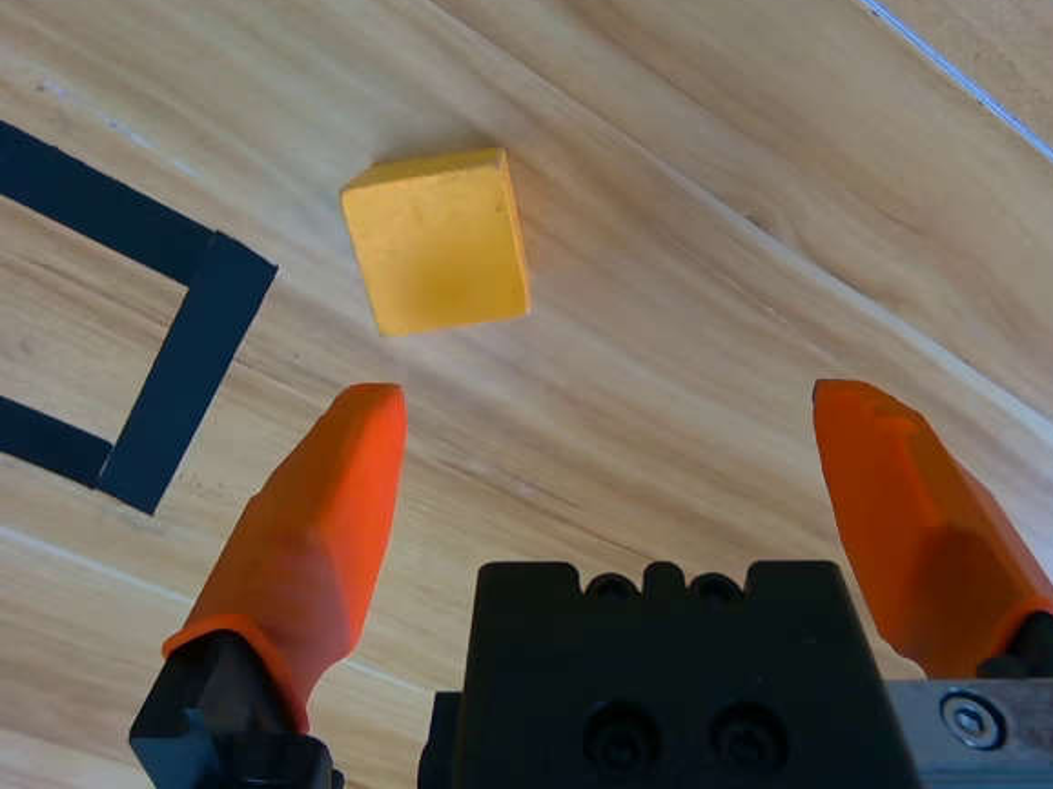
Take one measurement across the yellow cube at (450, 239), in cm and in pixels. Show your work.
Actual span ≈ 4.0 cm
Edges: (355, 255), (519, 229)
Span in the image = √((519 − 355)² + (255 − 229)²) = 166 px
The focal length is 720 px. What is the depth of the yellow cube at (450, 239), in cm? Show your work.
Distance from the camera = focal length × actual span ÷ span in the image = 720 × 4.0 ÷ 166 = 17.3 cm
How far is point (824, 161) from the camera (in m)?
0.214
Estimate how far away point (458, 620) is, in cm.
27.0
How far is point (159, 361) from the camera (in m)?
0.221
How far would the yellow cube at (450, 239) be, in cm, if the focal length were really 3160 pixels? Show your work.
Distance from the camera = focal length × actual span ÷ span in the image = 3160 × 4.0 ÷ 166 = 76.1 cm
